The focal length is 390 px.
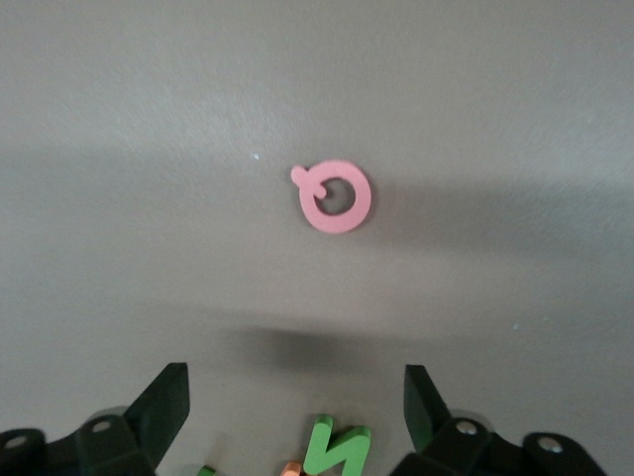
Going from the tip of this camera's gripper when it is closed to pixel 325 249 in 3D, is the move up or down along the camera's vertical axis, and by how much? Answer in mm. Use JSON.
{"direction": "up", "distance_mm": 59}

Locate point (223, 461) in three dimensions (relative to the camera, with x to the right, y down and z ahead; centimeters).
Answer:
(-5.4, 12.3, 21.4)

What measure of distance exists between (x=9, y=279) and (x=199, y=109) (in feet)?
0.467

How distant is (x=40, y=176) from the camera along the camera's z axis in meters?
0.195

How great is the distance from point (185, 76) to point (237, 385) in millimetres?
157

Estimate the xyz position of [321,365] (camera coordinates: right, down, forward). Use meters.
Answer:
(0.001, 0.063, 0.197)

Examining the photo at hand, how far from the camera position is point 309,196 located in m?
0.174

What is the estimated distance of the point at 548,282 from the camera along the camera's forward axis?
177 mm

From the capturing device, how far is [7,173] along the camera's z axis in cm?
19.7

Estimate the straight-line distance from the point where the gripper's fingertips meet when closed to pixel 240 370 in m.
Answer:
0.050

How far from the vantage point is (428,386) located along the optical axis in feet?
0.431

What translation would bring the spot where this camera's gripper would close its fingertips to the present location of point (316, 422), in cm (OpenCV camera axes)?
(0.8, 3.1, 3.4)

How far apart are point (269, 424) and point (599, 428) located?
16.5cm

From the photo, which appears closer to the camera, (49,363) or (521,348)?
(521,348)

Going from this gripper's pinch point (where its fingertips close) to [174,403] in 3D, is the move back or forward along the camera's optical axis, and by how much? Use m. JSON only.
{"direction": "back", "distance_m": 0.027}

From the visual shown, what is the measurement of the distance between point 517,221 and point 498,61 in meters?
0.070

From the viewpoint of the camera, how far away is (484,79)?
0.540 feet

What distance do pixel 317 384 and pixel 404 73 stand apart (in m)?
0.156

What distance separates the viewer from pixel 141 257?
0.197m

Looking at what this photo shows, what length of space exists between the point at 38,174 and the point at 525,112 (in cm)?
23.6

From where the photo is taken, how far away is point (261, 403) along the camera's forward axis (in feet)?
0.671

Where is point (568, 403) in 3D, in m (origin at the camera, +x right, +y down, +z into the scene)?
(0.121, 0.079, 0.186)

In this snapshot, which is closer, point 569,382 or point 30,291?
point 569,382

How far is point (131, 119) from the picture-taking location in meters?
0.184

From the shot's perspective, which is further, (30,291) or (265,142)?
(30,291)
